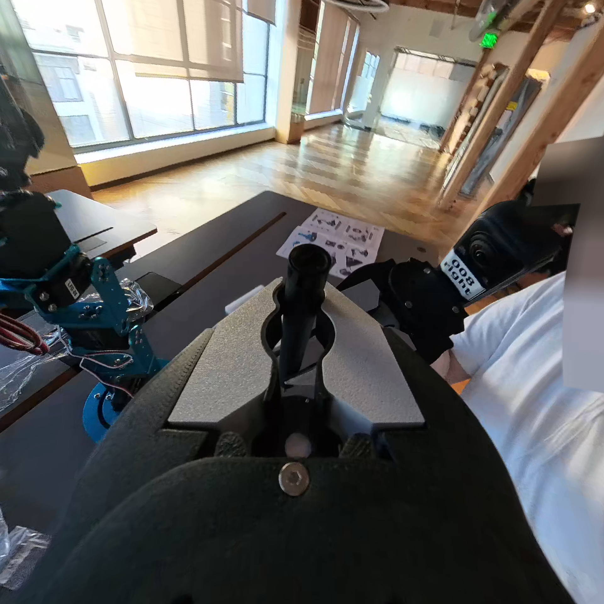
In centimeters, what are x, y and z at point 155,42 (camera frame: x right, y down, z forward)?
(-187.1, -330.9, 323.7)

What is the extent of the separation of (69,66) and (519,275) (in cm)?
426.0

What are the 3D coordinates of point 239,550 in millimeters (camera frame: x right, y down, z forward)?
(-10, 41, 42)

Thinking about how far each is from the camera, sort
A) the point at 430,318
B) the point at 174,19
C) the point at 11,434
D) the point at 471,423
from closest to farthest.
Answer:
the point at 471,423, the point at 430,318, the point at 11,434, the point at 174,19

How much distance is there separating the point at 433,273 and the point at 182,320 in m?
0.483

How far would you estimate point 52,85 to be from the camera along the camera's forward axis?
8.353 feet

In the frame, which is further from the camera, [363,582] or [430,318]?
[430,318]

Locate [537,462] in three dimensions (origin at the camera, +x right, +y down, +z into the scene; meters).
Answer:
(0.249, 0.170, 0.268)

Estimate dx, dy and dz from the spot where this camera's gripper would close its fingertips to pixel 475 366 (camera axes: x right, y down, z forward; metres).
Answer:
(0.278, 0.117, 0.253)

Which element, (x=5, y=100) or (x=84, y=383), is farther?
(x=84, y=383)

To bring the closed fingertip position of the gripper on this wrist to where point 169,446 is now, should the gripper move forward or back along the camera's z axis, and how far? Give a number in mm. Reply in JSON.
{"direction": "back", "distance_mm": 93}

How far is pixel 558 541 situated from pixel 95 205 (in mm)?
2159

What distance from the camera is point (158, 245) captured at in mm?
2435

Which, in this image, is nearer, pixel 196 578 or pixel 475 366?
pixel 196 578

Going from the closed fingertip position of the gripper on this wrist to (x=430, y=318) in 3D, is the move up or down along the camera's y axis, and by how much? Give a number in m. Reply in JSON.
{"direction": "down", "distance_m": 0.028}

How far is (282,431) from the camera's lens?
39.7 cm

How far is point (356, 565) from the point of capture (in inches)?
1.57

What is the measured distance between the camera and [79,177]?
2.448m

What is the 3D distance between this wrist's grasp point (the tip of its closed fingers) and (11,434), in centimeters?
48.1

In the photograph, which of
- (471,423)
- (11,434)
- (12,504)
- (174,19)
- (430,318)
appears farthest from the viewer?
(174,19)

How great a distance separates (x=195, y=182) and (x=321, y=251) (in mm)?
4232

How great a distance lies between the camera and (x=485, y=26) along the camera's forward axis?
4.941 metres

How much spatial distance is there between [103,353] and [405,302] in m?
0.296

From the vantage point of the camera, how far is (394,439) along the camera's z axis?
60 millimetres

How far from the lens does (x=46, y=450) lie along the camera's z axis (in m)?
0.339

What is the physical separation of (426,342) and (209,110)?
18.655 ft

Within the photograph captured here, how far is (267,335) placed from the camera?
3.77 inches
